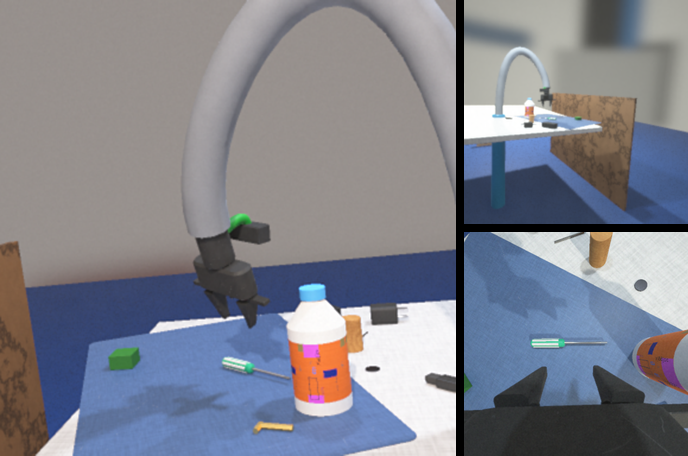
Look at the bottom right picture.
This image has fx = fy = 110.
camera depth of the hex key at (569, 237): 20.6cm
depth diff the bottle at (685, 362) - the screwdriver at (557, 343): -9.3cm
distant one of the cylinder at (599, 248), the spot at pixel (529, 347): The spot at pixel (529, 347)
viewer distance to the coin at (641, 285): 19.1cm
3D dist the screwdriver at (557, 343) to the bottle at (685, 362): 15.1cm
